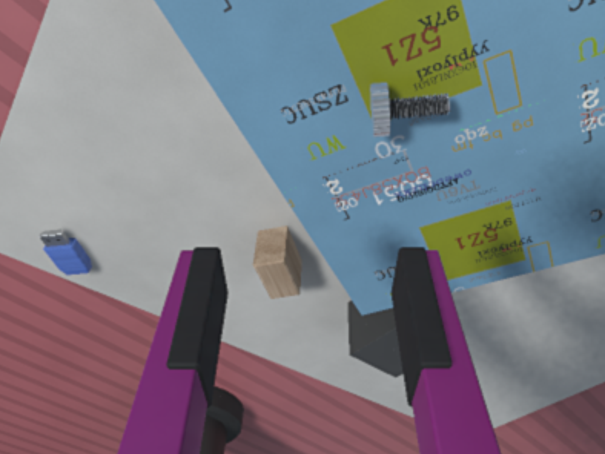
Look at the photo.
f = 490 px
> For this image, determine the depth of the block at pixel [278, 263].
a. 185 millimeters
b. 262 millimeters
b. 262 millimeters
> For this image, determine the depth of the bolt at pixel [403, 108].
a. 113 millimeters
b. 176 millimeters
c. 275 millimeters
b. 176 millimeters
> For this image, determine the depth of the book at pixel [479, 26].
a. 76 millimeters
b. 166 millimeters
b. 166 millimeters
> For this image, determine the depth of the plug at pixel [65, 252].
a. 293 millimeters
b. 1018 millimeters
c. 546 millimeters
a. 293 millimeters
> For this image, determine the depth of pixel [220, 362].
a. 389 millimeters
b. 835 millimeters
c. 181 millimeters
a. 389 millimeters
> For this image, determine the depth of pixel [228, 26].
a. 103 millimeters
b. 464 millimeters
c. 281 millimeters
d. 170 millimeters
d. 170 millimeters
